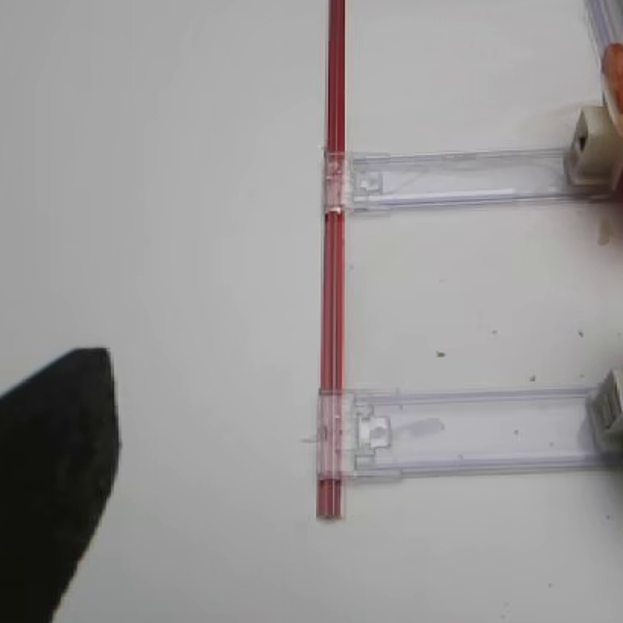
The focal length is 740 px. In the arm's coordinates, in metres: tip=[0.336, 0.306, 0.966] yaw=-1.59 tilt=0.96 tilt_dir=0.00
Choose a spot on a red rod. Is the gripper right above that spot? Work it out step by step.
Red rod: at (333, 268)
Going straight down, the gripper lands at: (382, 590)
Offset right in the picture ≈ -0.022 m
Offset up in the picture ≈ 0.148 m
Picture right, in the arm's axes = (cos(yaw), sin(yaw)) = (cos(-1.59), sin(-1.59)) = (-0.019, -1.000)
Picture up, in the arm's axes = (-sin(yaw), cos(yaw)) = (1.000, -0.019)
Move = offset right * picture right + offset up * picture up = -0.022 * (-0.019, -1.000) + 0.148 * (1.000, -0.019) = (0.148, 0.019) m
New position = tip + move = (0.336, 0.306) + (0.148, 0.019) = (0.484, 0.325) m
Distance to move = sqrt(0.148^2 + 0.019^2) = 0.149 m
Lined up (within 0.02 m)? 0.149 >= 0.02, so no
